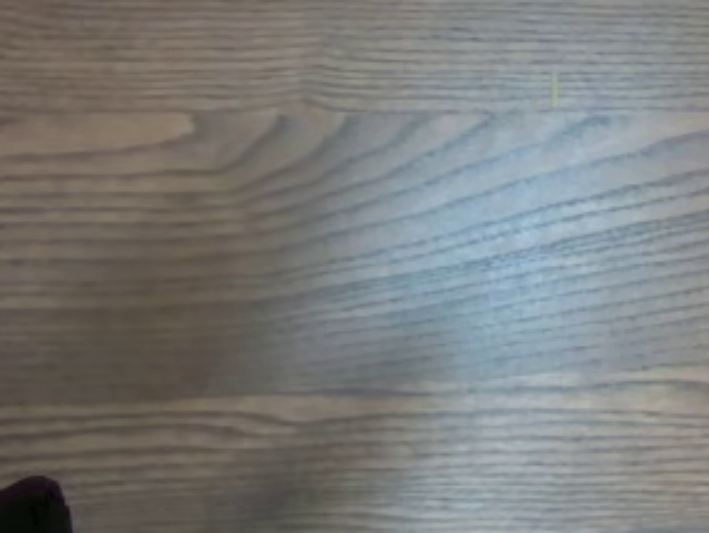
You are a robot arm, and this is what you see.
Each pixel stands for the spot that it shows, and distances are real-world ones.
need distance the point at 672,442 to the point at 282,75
Best guess: 24.3 centimeters.
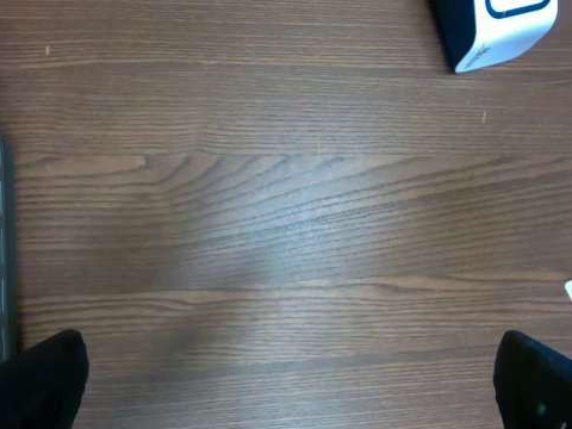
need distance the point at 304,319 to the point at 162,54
Best guess: 28.1 centimeters.
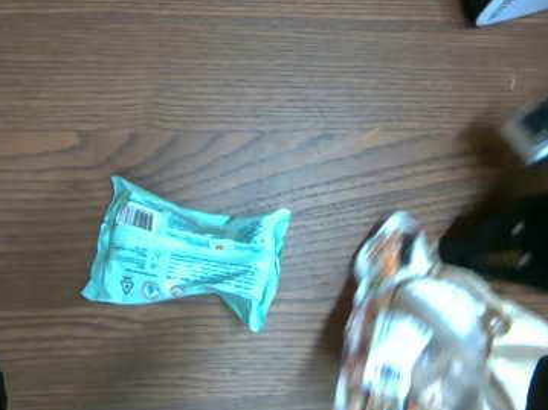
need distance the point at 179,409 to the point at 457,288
Best guess: 21.9 centimeters.
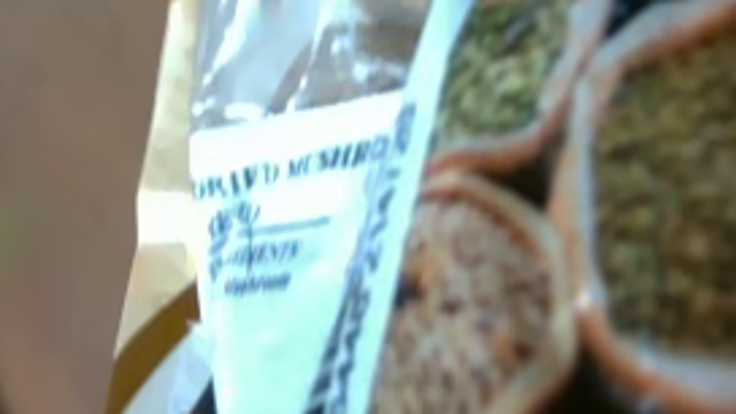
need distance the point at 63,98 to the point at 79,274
Best guess: 6.5 centimeters.
